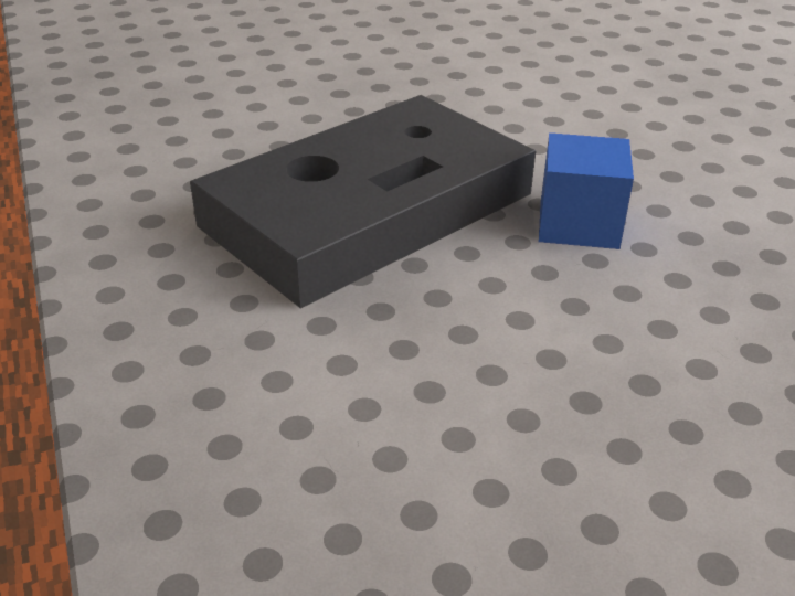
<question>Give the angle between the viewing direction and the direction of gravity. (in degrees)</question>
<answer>about 52°</answer>
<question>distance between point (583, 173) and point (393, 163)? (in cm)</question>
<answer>about 8.5 cm</answer>
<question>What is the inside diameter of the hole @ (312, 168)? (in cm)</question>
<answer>about 2.4 cm</answer>
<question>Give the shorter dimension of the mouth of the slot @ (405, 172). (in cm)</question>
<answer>about 1.4 cm</answer>
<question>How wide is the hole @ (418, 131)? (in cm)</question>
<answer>about 1.3 cm</answer>
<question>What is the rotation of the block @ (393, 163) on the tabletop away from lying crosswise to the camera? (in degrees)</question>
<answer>about 41°</answer>
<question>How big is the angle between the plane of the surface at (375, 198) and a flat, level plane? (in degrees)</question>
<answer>about 0°</answer>
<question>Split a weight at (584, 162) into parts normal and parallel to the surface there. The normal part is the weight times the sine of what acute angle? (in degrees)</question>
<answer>about 90°</answer>
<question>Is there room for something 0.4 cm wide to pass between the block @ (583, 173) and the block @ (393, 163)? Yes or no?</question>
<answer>yes</answer>
